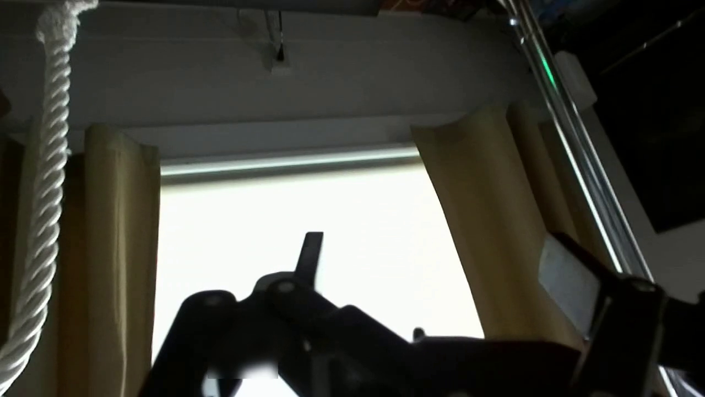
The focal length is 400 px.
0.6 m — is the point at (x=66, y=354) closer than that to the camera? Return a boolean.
false

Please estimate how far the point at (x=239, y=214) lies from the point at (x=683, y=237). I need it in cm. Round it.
143 cm or so.

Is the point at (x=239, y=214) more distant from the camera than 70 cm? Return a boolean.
true

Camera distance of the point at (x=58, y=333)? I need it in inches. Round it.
I'd say 37 in.

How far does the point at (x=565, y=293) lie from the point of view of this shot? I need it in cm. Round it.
The camera is 14 cm from the point at (x=565, y=293).

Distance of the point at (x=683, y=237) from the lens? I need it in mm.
1314 mm.

